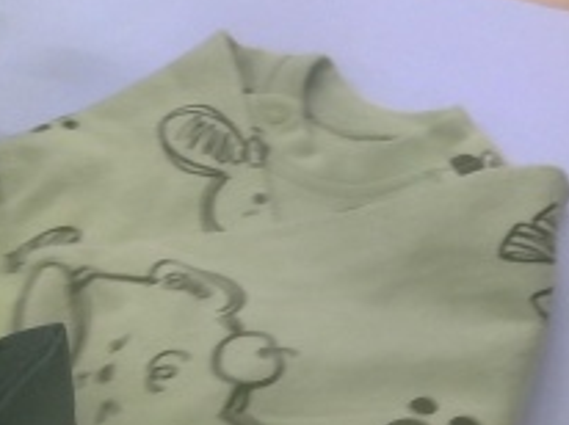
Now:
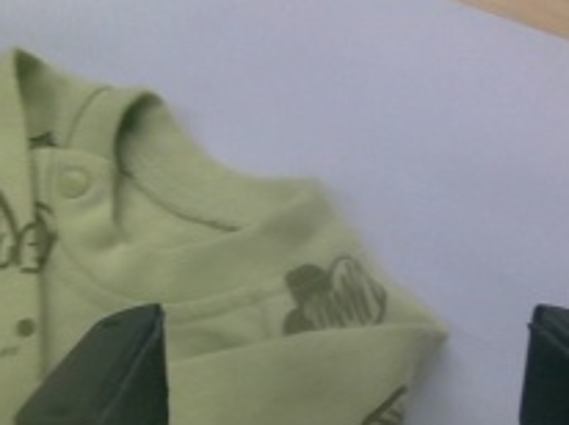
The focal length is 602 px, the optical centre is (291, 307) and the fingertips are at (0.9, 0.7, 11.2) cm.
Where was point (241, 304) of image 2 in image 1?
[420, 179]
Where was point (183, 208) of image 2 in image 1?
[357, 131]
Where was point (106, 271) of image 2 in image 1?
[310, 167]
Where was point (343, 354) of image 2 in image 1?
[515, 179]
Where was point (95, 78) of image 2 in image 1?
[278, 51]
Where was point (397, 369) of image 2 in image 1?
[552, 191]
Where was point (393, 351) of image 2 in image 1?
[548, 181]
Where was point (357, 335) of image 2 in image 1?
[521, 169]
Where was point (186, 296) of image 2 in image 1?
[377, 177]
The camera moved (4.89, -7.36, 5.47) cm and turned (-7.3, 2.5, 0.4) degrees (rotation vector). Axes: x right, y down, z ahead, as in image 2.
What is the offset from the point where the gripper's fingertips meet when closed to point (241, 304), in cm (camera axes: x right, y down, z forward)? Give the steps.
In image 1: (420, 179)
Lens distortion: small
Corrected for the turn = (420, 179) rotated by (7.3, -2.5, -0.4) degrees = (396, 97)
Shift in y = 97 - 304 = -207 px
Pixels from centre = 97 - 307 = -210 px
Depth = (focal length · move down - pixels from centre · move ahead) / shift = (602 · (-7.36) - (-210) · 5.47) / (-207) = (-4430.72 - (-1148.7)) / (-207) = -3282.02 / (-207) = 15.9 cm
Right of the camera = (x - centre x) · depth / focal length = (241 - 291) · 15.9 / 602 = -1.3 cm
Down from the camera = (y - centre y) · depth / focal length = (304 - 307) · 15.9 / 602 = -0.1 cm
Offset = (right, down, depth) - fingertips = (-1.3, -0.1, 15.9) - (0.9, 0.7, 11.2) = (-2.2, -0.8, 4.7) cm
Between the fingers? no
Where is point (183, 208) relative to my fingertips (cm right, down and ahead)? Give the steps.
In image 1: (357, 131)
Lens distortion: small
Corrected for the turn = (357, 131) rotated by (7.3, -2.5, -0.4) degrees = (331, 45)
Shift in y = 45 - 208 = -163 px
Pixels from centre = 45 - 307 = -262 px
Depth = (focal length · move down - pixels from centre · move ahead) / shift = (602 · (-7.36) - (-262) · 5.47) / (-163) = (-4430.72 - (-1433.14)) / (-163) = -2997.58 / (-163) = 18.4 cm
Right of the camera = (x - centre x) · depth / focal length = (183 - 291) · 18.4 / 602 = -3.3 cm
Down from the camera = (y - centre y) · depth / focal length = (208 - 307) · 18.4 / 602 = -3.0 cm
Offset = (right, down, depth) - fingertips = (-3.3, -3.0, 18.4) - (0.9, 0.7, 11.2) = (-4.2, -3.7, 7.2) cm
Between the fingers? no
